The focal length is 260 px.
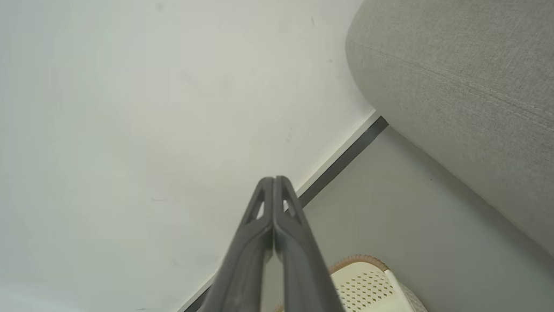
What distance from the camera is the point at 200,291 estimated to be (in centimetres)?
90.5

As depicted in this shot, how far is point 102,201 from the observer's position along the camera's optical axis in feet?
2.31

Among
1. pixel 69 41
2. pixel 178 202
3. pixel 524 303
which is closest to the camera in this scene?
pixel 524 303

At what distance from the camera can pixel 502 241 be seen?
1.307 ft

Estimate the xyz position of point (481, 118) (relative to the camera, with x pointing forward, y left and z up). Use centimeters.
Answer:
(23.2, -18.5, 3.4)

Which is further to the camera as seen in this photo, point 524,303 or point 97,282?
point 97,282

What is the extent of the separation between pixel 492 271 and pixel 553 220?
266 millimetres

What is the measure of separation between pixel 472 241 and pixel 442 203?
9.3 cm

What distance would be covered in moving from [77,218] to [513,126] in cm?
92.4

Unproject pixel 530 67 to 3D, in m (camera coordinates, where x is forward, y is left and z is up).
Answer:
(0.191, -0.191, 0.067)

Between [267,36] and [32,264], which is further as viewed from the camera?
[32,264]

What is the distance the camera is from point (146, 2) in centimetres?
52.7

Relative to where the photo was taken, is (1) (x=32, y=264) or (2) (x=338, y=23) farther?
(1) (x=32, y=264)

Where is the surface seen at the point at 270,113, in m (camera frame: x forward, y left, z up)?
(0.667, 0.014, 0.104)

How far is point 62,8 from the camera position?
0.51 metres

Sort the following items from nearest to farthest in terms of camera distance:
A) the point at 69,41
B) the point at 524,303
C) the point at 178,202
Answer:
the point at 524,303 < the point at 69,41 < the point at 178,202

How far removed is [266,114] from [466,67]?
1.540 feet

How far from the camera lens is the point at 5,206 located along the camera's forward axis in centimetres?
66.8

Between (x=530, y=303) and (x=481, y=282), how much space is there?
6.6 cm

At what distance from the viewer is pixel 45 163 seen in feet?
2.09

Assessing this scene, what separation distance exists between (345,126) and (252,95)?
265 millimetres

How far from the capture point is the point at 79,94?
581 mm

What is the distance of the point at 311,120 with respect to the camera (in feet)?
2.28
